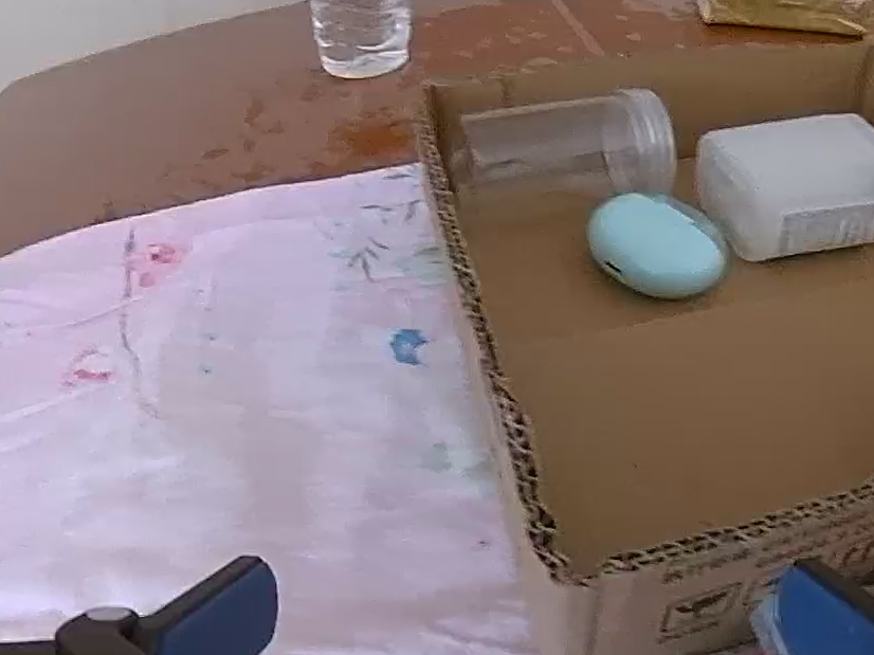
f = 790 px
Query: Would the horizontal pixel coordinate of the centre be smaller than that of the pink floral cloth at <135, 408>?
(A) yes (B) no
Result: (B) no
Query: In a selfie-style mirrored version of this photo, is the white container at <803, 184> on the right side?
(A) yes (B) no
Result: (B) no
